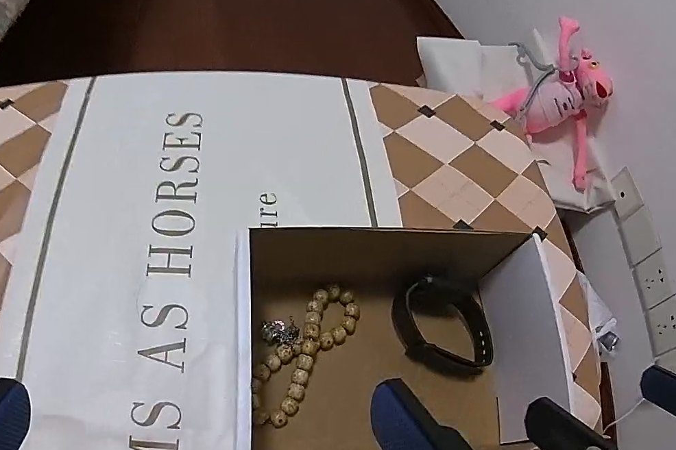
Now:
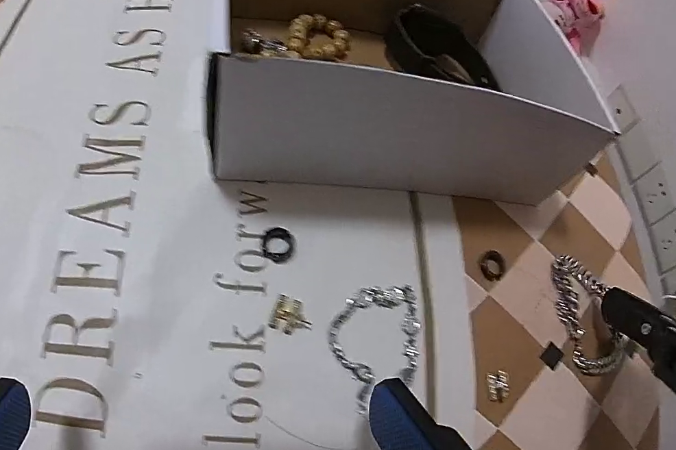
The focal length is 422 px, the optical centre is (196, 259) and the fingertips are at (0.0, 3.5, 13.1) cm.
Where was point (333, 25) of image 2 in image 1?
[346, 296]
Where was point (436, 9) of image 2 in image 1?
[444, 278]
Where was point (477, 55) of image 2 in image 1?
[477, 309]
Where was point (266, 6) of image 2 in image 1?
[285, 274]
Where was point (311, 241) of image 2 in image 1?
out of view
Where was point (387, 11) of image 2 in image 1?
[398, 277]
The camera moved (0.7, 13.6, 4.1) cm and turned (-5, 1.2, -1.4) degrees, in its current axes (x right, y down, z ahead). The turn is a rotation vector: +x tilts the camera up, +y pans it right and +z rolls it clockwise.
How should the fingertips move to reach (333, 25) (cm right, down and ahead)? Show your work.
Same point in image 1: (346, 296)
Lens distortion: too large to triangulate
Estimated depth ≈ 20.1 cm
Right of the camera ≈ 7.7 cm
Down from the camera ≈ -13.2 cm
From the fingertips = (right, down, depth) - fingertips = (7.7, -13.2, 20.1) - (0.0, 3.5, 13.1) = (7.7, -16.7, 7.0) cm
Is that point where the fingertips would close? no
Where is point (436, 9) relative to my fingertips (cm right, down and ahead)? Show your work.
Same point in image 1: (444, 278)
Lens distortion: too large to triangulate
Estimated depth ≈ 18.4 cm
Right of the camera ≈ 14.0 cm
Down from the camera ≈ -14.6 cm
From the fingertips = (right, down, depth) - fingertips = (14.0, -14.6, 18.4) - (0.0, 3.5, 13.1) = (14.0, -18.1, 5.3) cm
Is that point where the fingertips would close? no
